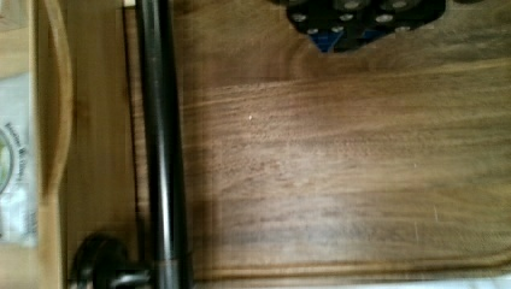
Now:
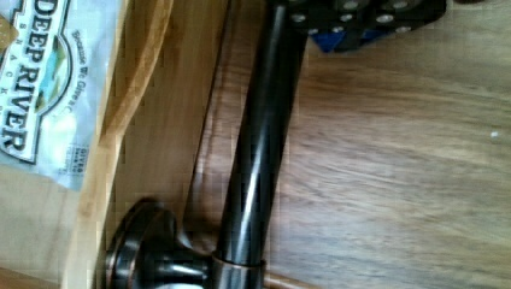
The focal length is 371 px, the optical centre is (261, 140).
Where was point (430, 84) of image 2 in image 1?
[200, 94]
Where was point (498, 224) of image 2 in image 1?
[270, 181]
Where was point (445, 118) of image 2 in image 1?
[215, 116]
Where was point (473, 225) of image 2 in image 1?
[253, 187]
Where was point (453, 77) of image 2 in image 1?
[213, 84]
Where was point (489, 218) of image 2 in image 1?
[263, 178]
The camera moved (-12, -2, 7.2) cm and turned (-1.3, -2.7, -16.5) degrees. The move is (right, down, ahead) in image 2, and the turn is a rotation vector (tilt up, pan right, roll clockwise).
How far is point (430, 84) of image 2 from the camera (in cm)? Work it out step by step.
Same point in image 1: (200, 94)
Lens distortion: small
Corrected for the turn = (200, 94) rotated by (1.3, 2.7, 16.5) degrees = (234, 73)
Shift in x = 234 - 430 = -196 px
Pixels from centre = 234 - 261 = -27 px
Depth = (focal length * move right - pixels from centre * move ahead) / shift = (371 * (-12) - (-27) * 7.2) / (-196) = (-4452 - (-194.4)) / (-196) = -4257.6 / (-196) = 21.7 cm
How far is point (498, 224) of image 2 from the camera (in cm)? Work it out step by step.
Same point in image 1: (270, 181)
Lens distortion: small
Corrected for the turn = (270, 181) rotated by (1.3, 2.7, 16.5) degrees = (276, 176)
Shift in x = 276 - 498 = -222 px
Pixels from centre = 276 - 261 = 15 px
Depth = (focal length * move right - pixels from centre * move ahead) / shift = (371 * (-12) - 15 * 7.2) / (-222) = (-4452 - 108) / (-222) = -4560 / (-222) = 20.5 cm
